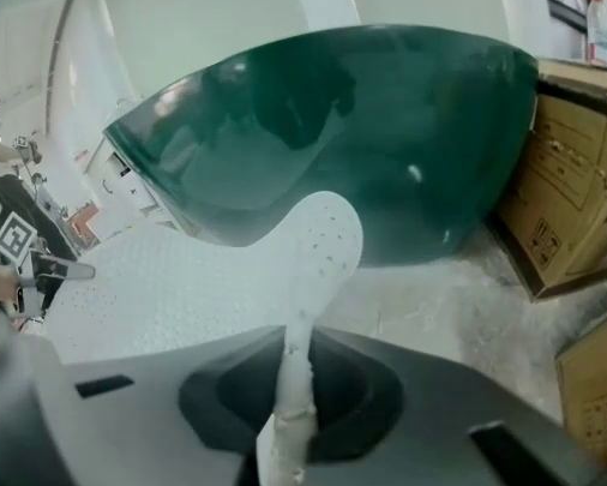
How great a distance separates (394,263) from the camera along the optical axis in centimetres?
50.1

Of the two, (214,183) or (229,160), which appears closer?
(229,160)

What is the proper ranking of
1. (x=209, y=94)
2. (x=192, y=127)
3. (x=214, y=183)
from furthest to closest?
(x=214, y=183) > (x=192, y=127) > (x=209, y=94)

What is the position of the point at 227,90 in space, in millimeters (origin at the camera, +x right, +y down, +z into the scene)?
(-114, -232, 211)

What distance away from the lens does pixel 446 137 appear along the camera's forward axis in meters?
0.218

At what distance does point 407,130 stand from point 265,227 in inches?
14.21

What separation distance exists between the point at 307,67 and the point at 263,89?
0.231ft

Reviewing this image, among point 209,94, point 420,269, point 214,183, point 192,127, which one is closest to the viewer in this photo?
point 209,94

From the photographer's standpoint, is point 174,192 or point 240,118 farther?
point 174,192

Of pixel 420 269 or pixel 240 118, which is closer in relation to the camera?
pixel 240 118

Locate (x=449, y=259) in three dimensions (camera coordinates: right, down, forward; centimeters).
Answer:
(44.2, 5.4, 46.9)

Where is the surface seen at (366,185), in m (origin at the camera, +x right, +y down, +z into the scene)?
(0.116, -0.104, 0.313)

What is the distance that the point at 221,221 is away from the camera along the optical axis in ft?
1.507

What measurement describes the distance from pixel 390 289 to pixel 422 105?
16.96 inches

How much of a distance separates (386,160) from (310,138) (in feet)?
0.428

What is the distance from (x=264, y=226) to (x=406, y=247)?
36.6 cm

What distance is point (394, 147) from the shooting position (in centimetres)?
24.8

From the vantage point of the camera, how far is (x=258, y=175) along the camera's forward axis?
33.2 cm

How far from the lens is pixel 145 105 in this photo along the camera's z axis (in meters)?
0.220

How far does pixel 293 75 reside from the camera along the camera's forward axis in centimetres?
18.9

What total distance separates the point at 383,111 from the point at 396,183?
13.0 cm

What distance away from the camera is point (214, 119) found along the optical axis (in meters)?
0.248

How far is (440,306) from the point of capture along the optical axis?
392 millimetres
